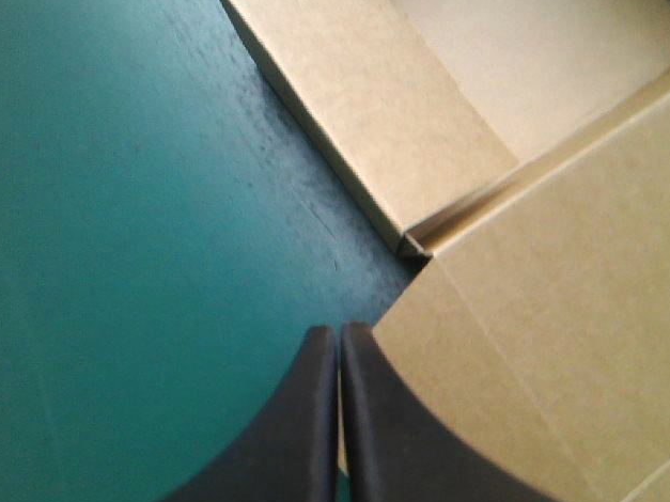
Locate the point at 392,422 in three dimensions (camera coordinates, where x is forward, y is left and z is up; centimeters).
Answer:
(7.9, -0.8, -2.5)

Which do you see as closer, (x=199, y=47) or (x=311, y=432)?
(x=311, y=432)

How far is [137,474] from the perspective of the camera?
34.6 cm

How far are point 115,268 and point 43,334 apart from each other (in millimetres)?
64

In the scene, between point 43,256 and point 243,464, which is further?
point 43,256

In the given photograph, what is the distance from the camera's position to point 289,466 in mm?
68

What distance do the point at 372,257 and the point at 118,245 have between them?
0.175m

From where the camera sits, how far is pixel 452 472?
2.59 inches

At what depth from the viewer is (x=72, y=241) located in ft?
1.204

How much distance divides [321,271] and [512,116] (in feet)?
0.540

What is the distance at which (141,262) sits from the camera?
36.3 cm

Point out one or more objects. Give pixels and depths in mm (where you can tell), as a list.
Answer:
- teal-green cover (123, 264): 363 mm
- flat lid (549, 338)

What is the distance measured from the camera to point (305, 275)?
356 millimetres

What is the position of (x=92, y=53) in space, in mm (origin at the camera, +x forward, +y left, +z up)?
(383, 177, 145)

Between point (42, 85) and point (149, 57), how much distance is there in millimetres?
81

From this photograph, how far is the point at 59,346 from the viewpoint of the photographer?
35.9 cm

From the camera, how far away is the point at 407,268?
13.86 inches
